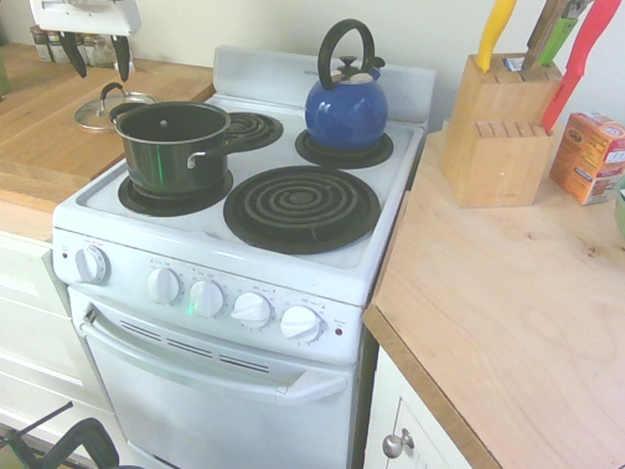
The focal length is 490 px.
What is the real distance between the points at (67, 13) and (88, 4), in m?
0.050
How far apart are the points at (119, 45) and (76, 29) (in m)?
0.081
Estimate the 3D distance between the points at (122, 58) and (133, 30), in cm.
7.4
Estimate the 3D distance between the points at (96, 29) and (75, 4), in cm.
5.1
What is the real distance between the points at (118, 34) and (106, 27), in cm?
2.3
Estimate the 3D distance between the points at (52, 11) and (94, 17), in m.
0.084
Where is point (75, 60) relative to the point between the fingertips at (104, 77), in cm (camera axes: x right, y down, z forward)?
-4.8, -2.8, -2.1
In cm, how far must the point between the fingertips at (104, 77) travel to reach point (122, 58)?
7.3
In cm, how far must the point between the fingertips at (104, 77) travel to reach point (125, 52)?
7.8
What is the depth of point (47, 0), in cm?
85.9
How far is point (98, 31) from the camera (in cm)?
87.1
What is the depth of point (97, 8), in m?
0.844
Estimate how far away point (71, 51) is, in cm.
92.1
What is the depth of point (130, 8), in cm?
84.1
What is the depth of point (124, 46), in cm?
90.3
